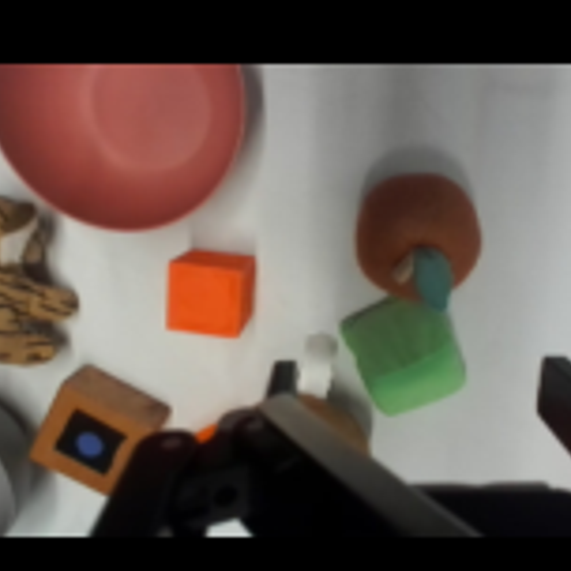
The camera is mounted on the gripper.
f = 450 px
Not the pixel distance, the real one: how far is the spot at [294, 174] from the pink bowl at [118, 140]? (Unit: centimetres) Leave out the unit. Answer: 14.0
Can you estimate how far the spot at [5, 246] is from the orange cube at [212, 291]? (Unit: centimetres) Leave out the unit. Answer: 15.4
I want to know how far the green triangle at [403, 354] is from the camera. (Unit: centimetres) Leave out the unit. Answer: 35.2
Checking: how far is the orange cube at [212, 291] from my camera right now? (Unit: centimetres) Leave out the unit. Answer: 34.9
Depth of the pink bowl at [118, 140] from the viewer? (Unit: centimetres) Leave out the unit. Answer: 37.5
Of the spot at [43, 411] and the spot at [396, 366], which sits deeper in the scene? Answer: spot at [43, 411]
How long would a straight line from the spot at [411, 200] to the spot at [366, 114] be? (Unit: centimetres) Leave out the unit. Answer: 9.2
